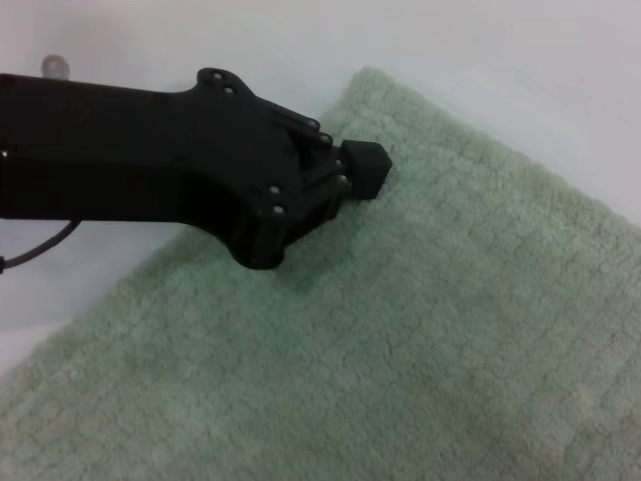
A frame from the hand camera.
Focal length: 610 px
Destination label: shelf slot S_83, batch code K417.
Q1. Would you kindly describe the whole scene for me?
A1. A fluffy, pale green cloth lies on a plain white surface, with one corner pointing towards the top of the picture. A black mechanical arm with visible screws extends from the left over the cloth, and a thin dark cable curves below it. The cloth continues past the edges of the view.

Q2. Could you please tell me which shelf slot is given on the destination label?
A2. The shelf slot given is S_83.

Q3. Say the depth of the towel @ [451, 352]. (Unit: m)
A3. 0.219

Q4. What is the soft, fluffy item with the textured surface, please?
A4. A pale green towel or cloth

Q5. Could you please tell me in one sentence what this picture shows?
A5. A black robotic arm or gripper reaches in from the left over a soft, pale green cloth on a white surface.

